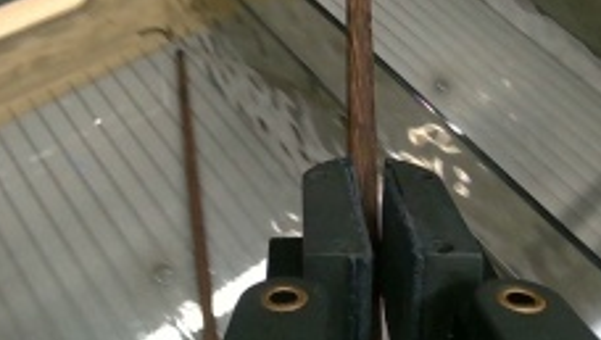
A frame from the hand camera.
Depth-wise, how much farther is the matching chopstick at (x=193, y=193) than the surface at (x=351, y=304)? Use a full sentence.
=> Taking the surface at (x=351, y=304) as the reference, the matching chopstick at (x=193, y=193) is farther away by 0.184 metres.
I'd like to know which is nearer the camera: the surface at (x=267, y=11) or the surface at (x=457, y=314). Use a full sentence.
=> Looking at the surface at (x=267, y=11) and the surface at (x=457, y=314), the camera sits closer to the surface at (x=457, y=314).
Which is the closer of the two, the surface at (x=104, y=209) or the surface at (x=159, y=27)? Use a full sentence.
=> Of the surface at (x=104, y=209) and the surface at (x=159, y=27), the camera is closer to the surface at (x=104, y=209).
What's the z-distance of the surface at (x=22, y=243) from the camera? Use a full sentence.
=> The distance from the camera to the surface at (x=22, y=243) is 0.245 metres.
